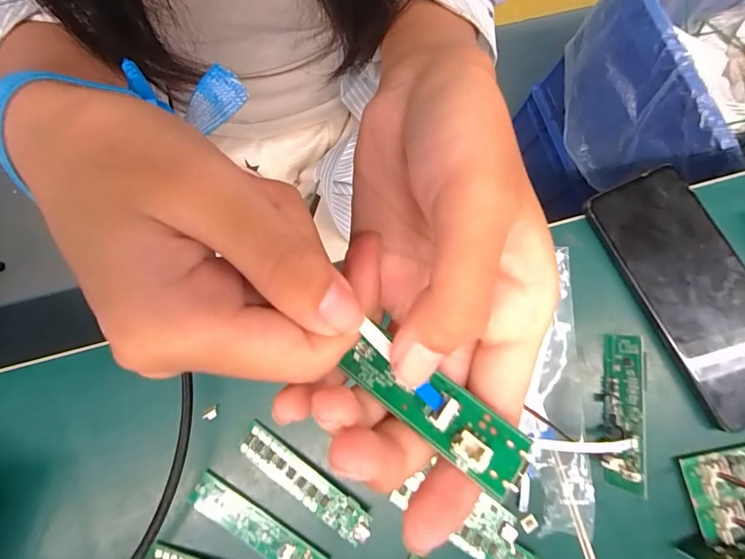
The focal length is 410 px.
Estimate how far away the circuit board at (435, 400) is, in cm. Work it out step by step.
Edges: (356, 342), (522, 476)
Physical size: about 5.9 cm
Size in the image = sqrt((522 - 356)^2 + (476 - 342)^2) = 213 px
Depth = focal length * physical size / size in the image = 410 * 5.9 / 213 = 11.4 cm
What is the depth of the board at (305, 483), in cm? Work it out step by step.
Edges: (247, 435), (370, 536)
Physical size: about 8.8 cm
Size in the image = sqrt((370 - 247)^2 + (536 - 435)^2) = 159 px
Depth = focal length * physical size / size in the image = 410 * 8.8 / 159 = 22.7 cm
